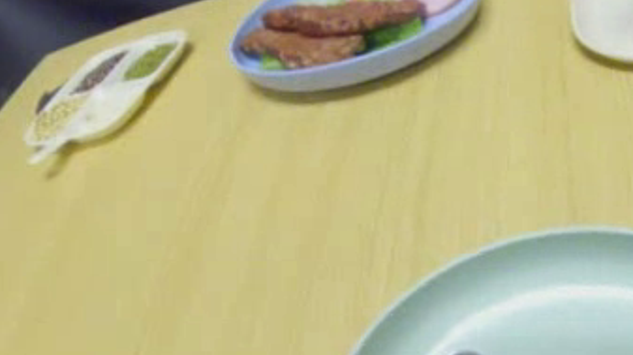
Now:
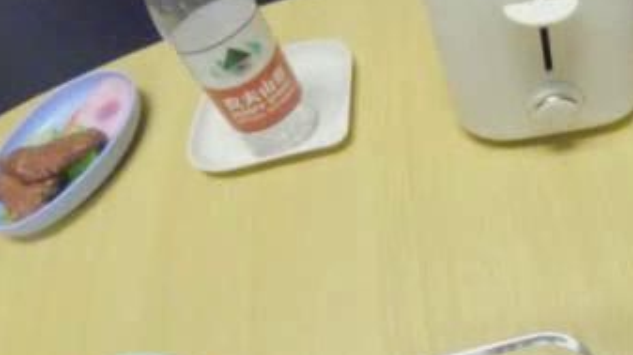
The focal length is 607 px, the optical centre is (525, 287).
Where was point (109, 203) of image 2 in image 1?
[445, 75]
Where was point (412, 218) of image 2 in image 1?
out of view
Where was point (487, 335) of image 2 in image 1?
out of view
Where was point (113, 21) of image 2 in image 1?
out of view
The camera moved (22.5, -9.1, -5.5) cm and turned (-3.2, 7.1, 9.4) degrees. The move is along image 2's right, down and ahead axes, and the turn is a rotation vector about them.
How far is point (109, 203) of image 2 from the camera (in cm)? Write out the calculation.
Same point in image 1: (445, 75)
Lens distortion: too large to triangulate
Estimated depth ~ 42.0 cm
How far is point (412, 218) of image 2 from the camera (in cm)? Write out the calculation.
Same point in image 1: out of view, so can't triangulate
Estimated depth ~ 37.9 cm
